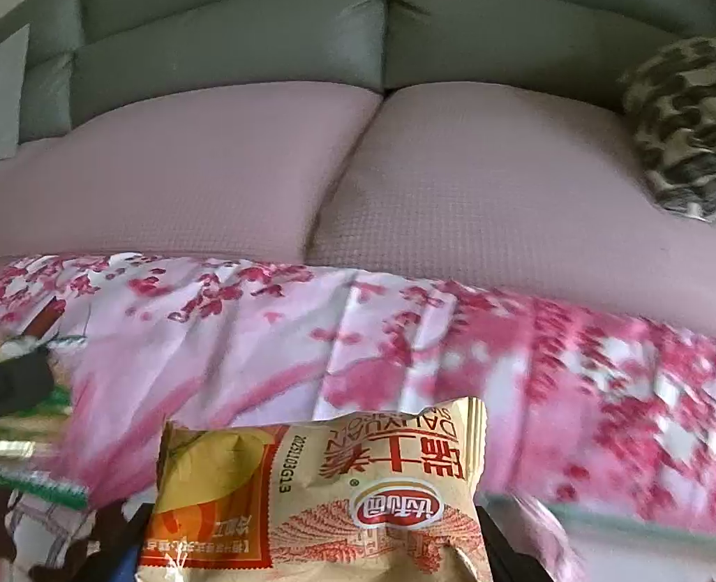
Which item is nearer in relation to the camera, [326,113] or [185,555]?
[185,555]

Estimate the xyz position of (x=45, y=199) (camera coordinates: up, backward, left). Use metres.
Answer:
(0.171, -0.519, 0.459)

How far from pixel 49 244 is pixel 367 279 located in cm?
39.0

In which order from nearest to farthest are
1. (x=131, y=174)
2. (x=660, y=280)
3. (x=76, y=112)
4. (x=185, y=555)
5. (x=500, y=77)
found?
(x=185, y=555)
(x=660, y=280)
(x=131, y=174)
(x=500, y=77)
(x=76, y=112)

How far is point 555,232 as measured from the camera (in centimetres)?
34.9

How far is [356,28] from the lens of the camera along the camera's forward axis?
2.372 feet

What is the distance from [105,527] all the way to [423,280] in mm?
270

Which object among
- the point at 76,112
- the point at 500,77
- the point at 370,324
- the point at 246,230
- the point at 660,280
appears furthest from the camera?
the point at 76,112

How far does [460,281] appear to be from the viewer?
0.325 metres

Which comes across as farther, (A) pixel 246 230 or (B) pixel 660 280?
(A) pixel 246 230

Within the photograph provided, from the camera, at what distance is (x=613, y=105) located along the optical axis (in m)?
0.627

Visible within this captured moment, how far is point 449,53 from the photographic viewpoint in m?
0.694

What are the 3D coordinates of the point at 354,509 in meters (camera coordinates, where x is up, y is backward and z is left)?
(-0.043, -0.077, 0.000)

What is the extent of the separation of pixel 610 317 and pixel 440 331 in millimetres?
137

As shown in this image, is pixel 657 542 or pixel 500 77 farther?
pixel 500 77

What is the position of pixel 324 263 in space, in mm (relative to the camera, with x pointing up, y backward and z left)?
(25, -383, 29)

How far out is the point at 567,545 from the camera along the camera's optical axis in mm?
140

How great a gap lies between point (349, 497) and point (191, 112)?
737 millimetres

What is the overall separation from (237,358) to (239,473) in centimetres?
17.7

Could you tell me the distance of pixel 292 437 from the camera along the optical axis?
0.094 m

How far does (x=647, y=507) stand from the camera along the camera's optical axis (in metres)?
0.177

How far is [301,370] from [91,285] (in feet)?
0.736

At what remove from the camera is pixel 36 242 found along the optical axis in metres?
0.434
